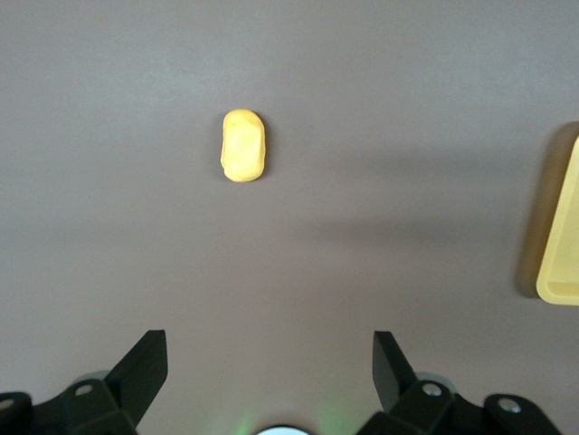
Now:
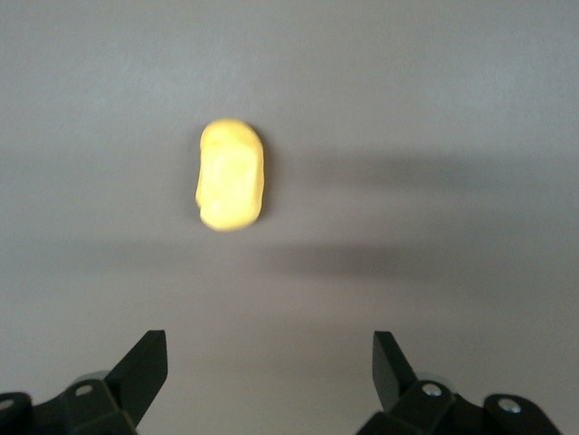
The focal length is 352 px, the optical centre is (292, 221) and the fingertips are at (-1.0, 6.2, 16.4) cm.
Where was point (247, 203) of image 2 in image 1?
[255, 163]
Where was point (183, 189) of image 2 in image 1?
[211, 155]
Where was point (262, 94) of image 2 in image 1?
[263, 92]
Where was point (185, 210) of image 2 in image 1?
[211, 171]
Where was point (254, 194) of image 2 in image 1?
[259, 157]
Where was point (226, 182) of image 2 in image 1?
[241, 149]
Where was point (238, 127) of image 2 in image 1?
[248, 114]
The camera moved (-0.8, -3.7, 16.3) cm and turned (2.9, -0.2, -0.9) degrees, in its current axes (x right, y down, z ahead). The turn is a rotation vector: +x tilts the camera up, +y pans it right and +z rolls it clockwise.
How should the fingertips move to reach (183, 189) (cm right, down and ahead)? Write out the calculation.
Same point in image 1: (211, 155)
Lens distortion: small
Without the rotation = (211, 155) rotated by (-2.9, 0.2, 0.9) degrees = (214, 172)
Shift in x = 214 − 183 = 31 px
Pixels from centre = 214 − 292 = -78 px
Depth = (focal length × move right − pixels from centre × move ahead) / shift = (352 × (-0.8) − (-78) × 16.3) / 31 = (-281.6 − (-1271.4)) / 31 = 989.8 / 31 = 31.9 cm
Right of the camera = (x − centre x) × depth / focal length = (183 − 292) × 31.9 / 352 = -9.9 cm
Down from the camera = (y − centre y) × depth / focal length = (189 − 221) × 31.9 / 352 = -2.9 cm
Offset = (right, down, depth) − fingertips = (-9.9, -2.9, 31.9) − (-1.0, 6.2, 16.4) = (-8.9, -9.1, 15.5) cm
Would the fingertips close on that exact spot? no
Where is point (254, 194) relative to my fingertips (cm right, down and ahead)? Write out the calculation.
Same point in image 1: (259, 157)
Lens distortion: small
Without the rotation = (259, 157) rotated by (-2.9, 0.2, 0.9) degrees = (261, 175)
Shift in y = 175 − 194 = -19 px
Pixels from centre = 175 − 221 = -46 px
Depth = (focal length × move down − pixels from centre × move ahead) / shift = (352 × (-3.7) − (-46) × 16.3) / (-19) = (-1302.4 − (-749.8)) / (-19) = -552.6 / (-19) = 29.1 cm
Right of the camera = (x − centre x) × depth / focal length = (254 − 292) × 29.1 / 352 = -3.1 cm
Down from the camera = (y − centre y) × depth / focal length = (194 − 221) × 29.1 / 352 = -2.2 cm
Offset = (right, down, depth) − fingertips = (-3.1, -2.2, 29.1) − (-1.0, 6.2, 16.4) = (-2.1, -8.4, 12.7) cm
Would the fingertips close on that exact spot? no
